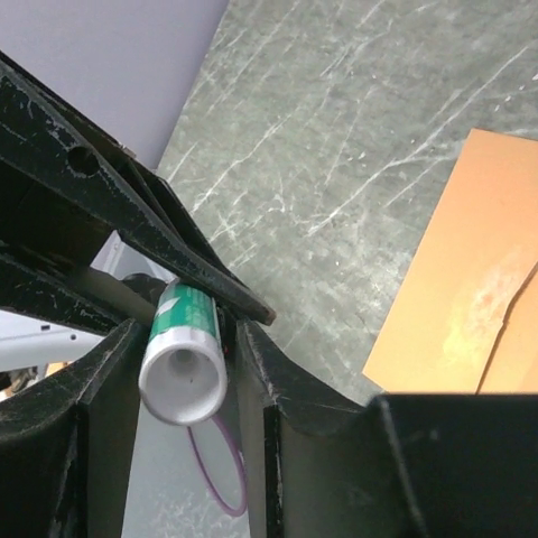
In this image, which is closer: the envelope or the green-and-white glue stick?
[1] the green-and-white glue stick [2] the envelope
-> [1]
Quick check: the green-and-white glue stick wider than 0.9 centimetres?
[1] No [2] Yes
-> [2]
